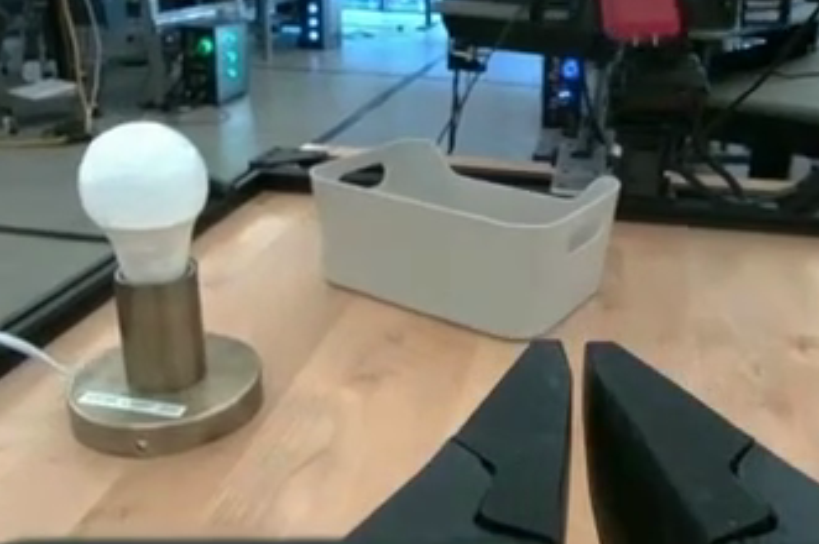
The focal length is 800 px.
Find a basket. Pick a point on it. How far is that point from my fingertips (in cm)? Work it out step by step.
Where the fingertips would meet: at (570, 368), depth ≈ 11.0 cm
Basket: at (471, 248), depth ≈ 50.0 cm
Forward = object depth - fingertip depth = 50.0 - 11.0 = 39.0 cm
Right of the fingertips ≈ -2.6 cm
Down from the fingertips ≈ -0.6 cm
Total distance = √(forward² + right² + down²) = √(39.0² + (-2.6)² + (-0.6)²) = 39.1 cm
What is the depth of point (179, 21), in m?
4.222
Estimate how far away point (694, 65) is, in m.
0.698
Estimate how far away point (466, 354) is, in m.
0.505
